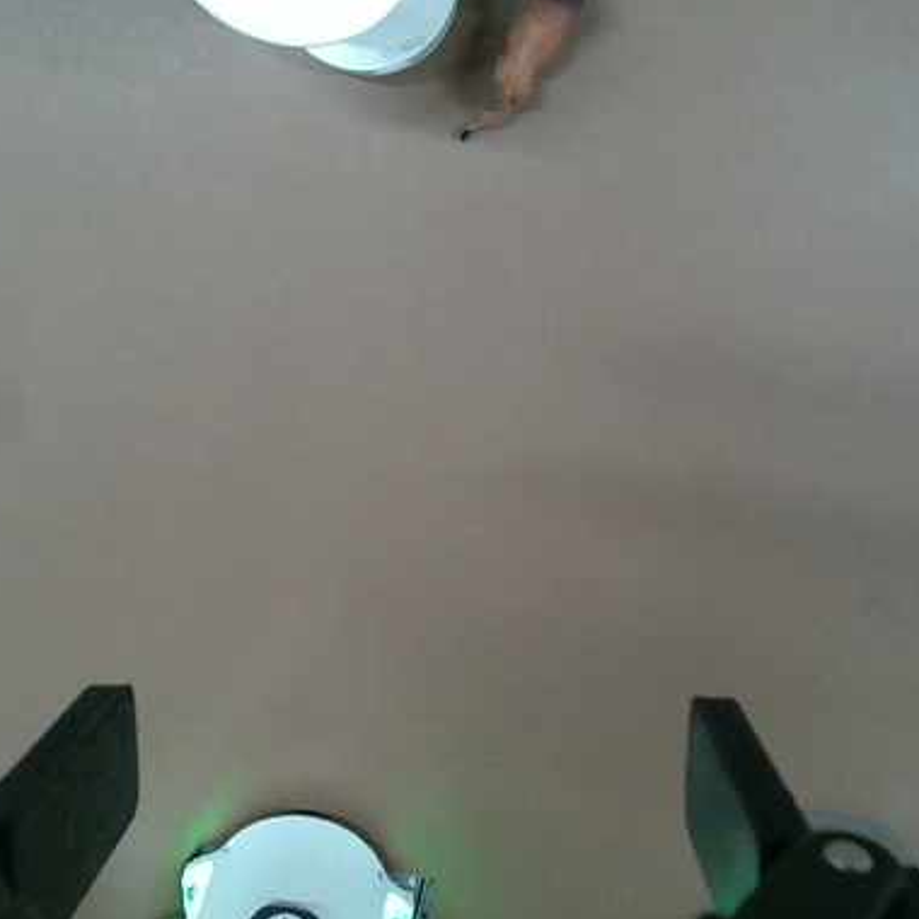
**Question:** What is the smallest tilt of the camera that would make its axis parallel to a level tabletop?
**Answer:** 73 degrees

